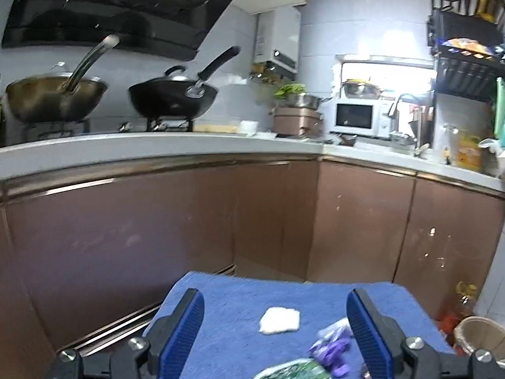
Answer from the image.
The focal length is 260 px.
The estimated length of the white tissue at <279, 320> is 0.077 meters.
